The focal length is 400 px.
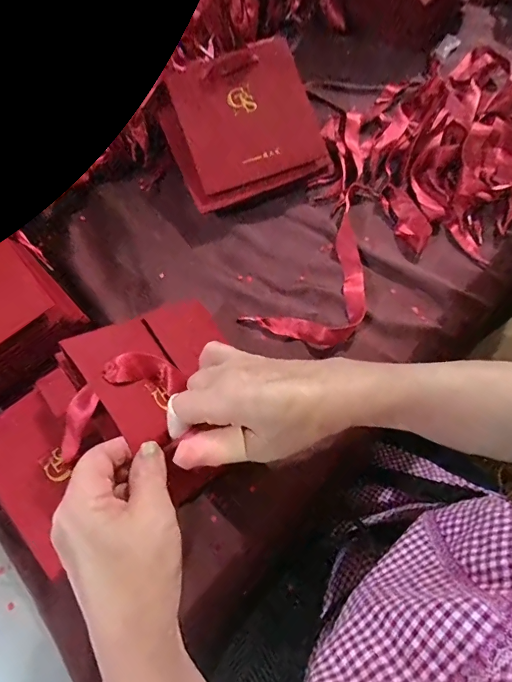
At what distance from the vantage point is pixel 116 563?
203 mm

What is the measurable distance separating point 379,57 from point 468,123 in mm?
233

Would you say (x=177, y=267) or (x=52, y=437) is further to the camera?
(x=177, y=267)

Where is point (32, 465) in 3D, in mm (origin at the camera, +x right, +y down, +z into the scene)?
(-182, 102, 330)

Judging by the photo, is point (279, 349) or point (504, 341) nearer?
point (279, 349)

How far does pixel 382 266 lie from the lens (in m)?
0.417

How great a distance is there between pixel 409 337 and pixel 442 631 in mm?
242

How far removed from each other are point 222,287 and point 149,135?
0.725ft

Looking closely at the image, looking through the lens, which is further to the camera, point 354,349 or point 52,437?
point 354,349

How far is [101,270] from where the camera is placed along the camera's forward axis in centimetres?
43.6

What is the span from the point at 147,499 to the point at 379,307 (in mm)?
277

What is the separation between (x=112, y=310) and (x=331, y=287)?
0.729 ft

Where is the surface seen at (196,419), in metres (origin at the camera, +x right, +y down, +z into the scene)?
(-0.039, 0.051, 0.263)

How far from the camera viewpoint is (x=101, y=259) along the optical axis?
44.5cm

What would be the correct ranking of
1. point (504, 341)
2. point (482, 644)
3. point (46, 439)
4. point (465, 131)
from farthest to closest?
point (504, 341) > point (465, 131) > point (46, 439) > point (482, 644)

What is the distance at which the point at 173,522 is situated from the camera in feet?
0.753

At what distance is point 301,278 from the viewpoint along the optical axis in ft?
1.387

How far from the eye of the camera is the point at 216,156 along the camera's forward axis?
1.449ft

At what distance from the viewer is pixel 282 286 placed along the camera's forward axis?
16.50 inches

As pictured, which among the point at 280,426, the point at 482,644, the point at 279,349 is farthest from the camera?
the point at 279,349

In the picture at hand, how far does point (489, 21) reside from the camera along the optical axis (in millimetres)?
581

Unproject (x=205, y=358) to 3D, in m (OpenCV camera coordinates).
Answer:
(-0.038, 0.013, 0.303)

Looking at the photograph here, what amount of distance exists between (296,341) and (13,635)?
0.328m
